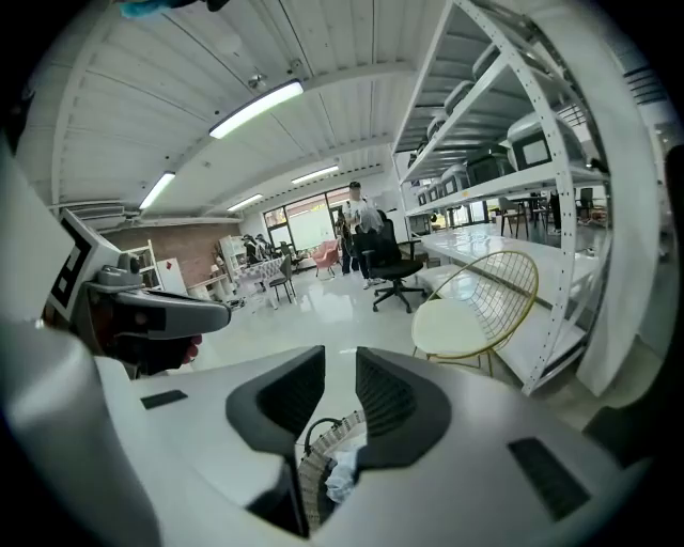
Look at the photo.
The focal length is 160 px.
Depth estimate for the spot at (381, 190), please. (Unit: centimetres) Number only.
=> 456.1
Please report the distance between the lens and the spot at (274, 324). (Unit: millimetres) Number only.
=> 2058
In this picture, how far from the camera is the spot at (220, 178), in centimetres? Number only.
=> 272.9
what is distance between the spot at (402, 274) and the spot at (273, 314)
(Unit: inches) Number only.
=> 79.0
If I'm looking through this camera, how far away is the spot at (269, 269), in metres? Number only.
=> 2.526
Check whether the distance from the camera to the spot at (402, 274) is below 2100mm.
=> Yes.
